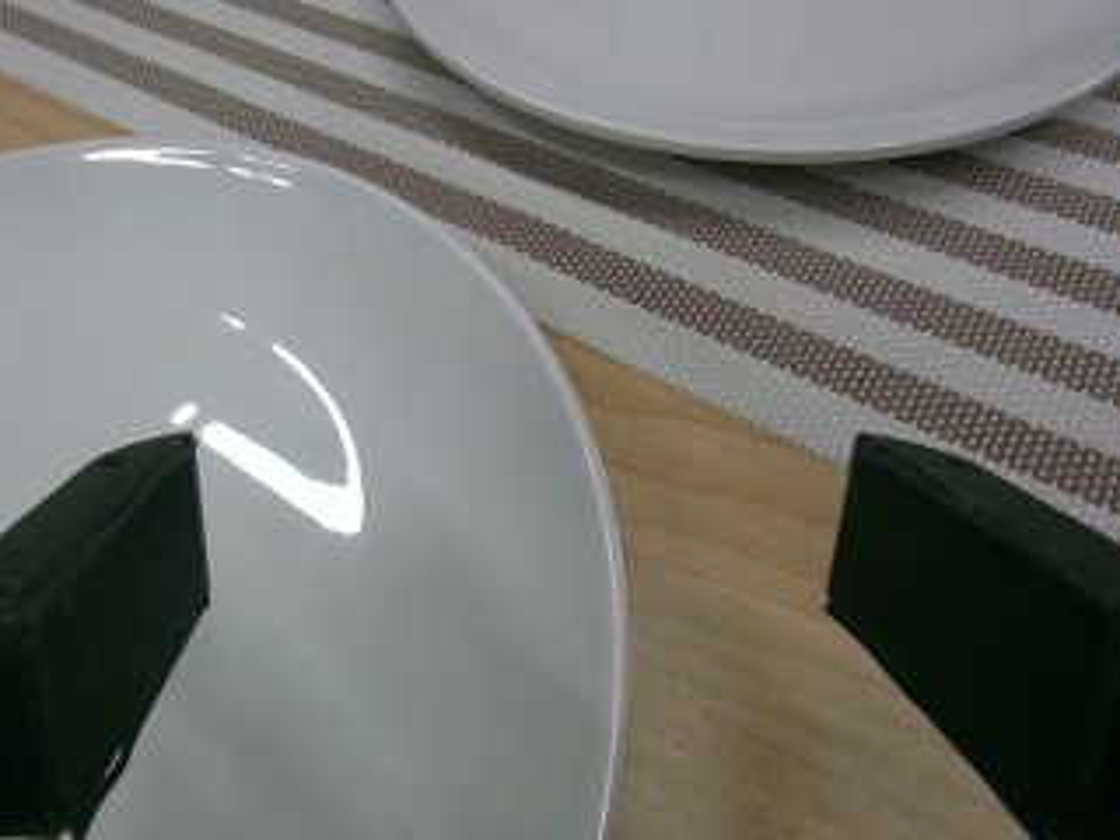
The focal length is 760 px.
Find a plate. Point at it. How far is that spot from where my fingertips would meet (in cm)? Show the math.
Where the fingertips would meet: at (512, 463), depth ≈ 11.2 cm
Plate: at (736, 78), depth ≈ 18.9 cm
Ahead = object depth - fingertip depth = 18.9 - 11.2 = 7.7 cm
Right of the fingertips ≈ 6.2 cm
Down from the fingertips ≈ -9.2 cm
Straight-line distance = sqrt(ahead^2 + right^2 + down^2) = sqrt(7.7^2 + 6.2^2 + (-9.2)^2) = 13.5 cm
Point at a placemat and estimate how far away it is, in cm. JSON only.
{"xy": [936, 299], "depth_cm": 15.5}
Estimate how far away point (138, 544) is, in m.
0.074
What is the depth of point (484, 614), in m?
0.115
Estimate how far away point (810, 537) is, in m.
0.131
